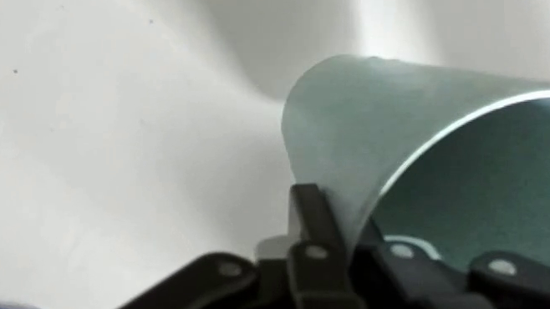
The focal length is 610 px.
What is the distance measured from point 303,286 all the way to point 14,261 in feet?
0.752

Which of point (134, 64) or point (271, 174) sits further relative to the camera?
point (271, 174)

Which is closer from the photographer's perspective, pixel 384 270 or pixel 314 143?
pixel 384 270

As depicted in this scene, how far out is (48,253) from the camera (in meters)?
0.299

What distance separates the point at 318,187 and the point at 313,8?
0.430 ft

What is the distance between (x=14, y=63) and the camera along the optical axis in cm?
26.1

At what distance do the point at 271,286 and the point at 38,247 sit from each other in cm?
20.8

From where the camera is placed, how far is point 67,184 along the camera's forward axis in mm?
287

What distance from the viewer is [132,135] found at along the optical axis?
28.4 cm

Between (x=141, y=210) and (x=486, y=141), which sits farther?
(x=141, y=210)

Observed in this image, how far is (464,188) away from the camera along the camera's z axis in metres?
0.220

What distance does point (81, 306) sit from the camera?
1.030 ft

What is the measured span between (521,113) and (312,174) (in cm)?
7.1

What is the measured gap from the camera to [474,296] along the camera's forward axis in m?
0.109

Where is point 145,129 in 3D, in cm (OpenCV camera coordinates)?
(-6.1, -1.2, 28.4)

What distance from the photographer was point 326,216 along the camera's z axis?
151 millimetres

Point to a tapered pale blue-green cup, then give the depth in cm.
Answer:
(498, 178), 21.0 cm

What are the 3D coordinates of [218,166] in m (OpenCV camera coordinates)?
(-0.028, 0.006, 0.298)
